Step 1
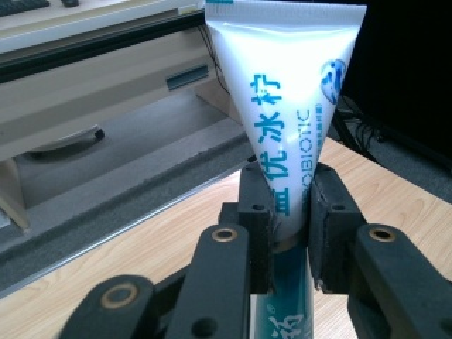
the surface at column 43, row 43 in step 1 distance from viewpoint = 1.1m
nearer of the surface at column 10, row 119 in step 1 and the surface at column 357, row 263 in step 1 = the surface at column 357, row 263 in step 1
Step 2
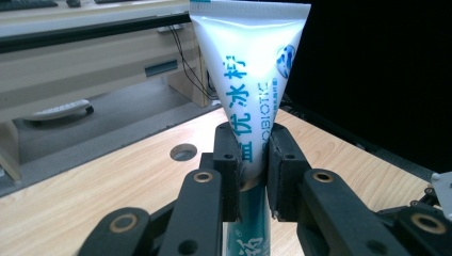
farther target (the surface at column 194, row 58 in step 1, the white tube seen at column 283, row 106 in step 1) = the surface at column 194, row 58 in step 1
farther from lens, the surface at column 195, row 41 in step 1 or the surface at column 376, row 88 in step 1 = the surface at column 195, row 41 in step 1
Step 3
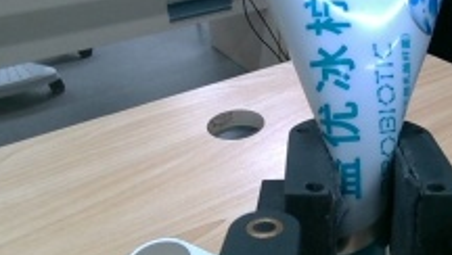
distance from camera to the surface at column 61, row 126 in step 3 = 1.7m
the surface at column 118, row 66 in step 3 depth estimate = 2.1m
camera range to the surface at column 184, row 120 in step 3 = 0.4m
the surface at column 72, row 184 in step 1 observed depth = 1.6m
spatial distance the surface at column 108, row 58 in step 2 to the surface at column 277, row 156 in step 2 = 1.4m
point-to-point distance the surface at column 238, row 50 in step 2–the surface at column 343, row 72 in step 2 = 0.9m
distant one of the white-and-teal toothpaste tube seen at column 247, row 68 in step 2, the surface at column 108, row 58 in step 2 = the surface at column 108, row 58 in step 2
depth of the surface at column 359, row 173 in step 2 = 0.4m
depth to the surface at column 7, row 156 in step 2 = 1.2m
